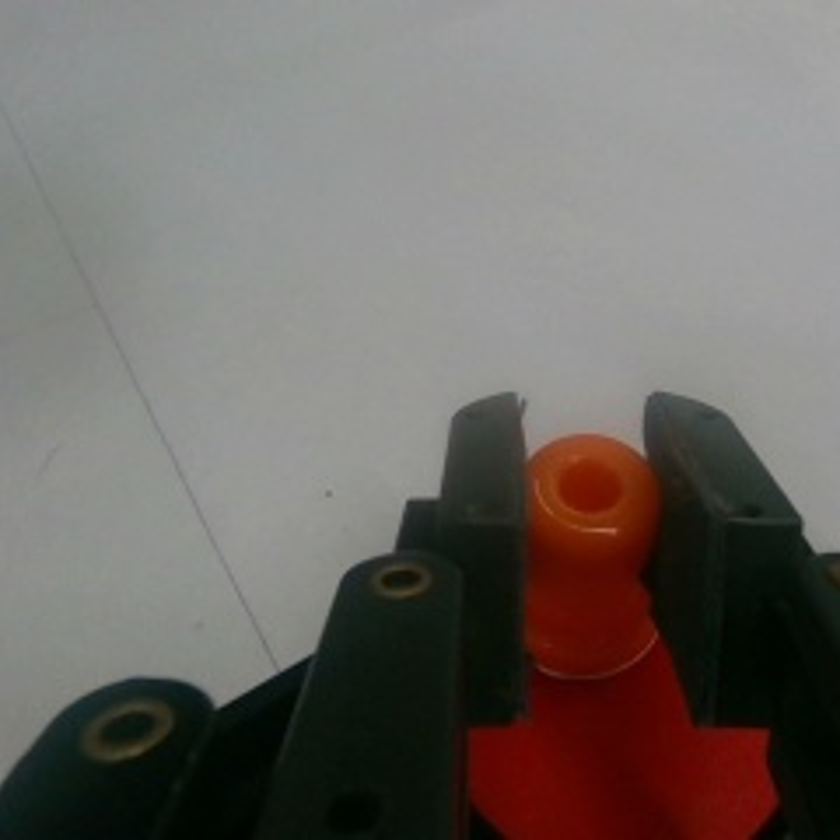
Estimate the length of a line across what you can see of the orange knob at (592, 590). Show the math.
Actual size ≈ 3.0 cm
Opposite edges: (590, 677), (596, 436)
Apparent size = √((596 − 590)² + (677 − 436)²) = 241 px
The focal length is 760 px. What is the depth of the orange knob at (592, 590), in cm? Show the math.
Distance from the camera = focal length × actual size ÷ apparent size = 760 × 3.0 ÷ 241 = 9.5 cm
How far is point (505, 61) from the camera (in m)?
0.26
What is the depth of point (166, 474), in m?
0.15
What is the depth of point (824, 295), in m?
0.18
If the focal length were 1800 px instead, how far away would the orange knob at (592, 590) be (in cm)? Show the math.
Distance from the camera = focal length × actual size ÷ apparent size = 1800 × 3.0 ÷ 241 = 22.4 cm
